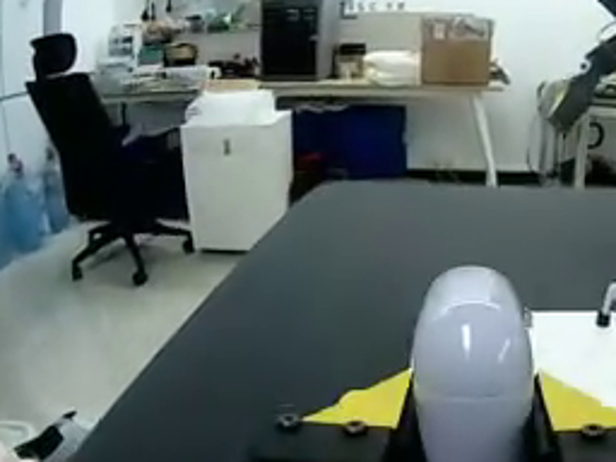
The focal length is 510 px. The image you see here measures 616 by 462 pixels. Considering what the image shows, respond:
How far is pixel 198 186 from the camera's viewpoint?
232.2 centimetres

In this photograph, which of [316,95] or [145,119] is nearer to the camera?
[316,95]

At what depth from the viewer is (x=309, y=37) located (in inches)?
103.51

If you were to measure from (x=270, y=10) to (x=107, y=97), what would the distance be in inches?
46.63

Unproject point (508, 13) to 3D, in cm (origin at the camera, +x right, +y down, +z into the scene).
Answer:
(113.8, -130.8, 265.2)

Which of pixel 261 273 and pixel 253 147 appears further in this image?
pixel 253 147

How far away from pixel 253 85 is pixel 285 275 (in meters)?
2.186

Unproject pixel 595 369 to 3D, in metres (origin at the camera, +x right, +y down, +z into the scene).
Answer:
(0.179, 0.095, 0.284)

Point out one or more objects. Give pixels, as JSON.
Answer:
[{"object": "pale earbud case", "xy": [472, 386]}]

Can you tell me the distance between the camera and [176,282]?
2226 mm

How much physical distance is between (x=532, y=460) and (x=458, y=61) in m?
2.463

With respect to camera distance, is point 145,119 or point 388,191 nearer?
point 388,191

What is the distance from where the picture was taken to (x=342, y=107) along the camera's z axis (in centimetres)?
288.8

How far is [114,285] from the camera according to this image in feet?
7.306

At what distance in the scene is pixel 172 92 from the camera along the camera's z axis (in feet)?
9.069

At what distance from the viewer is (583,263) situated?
17.41 inches

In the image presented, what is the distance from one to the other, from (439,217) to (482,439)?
523 millimetres

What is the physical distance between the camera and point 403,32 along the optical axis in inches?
111.46
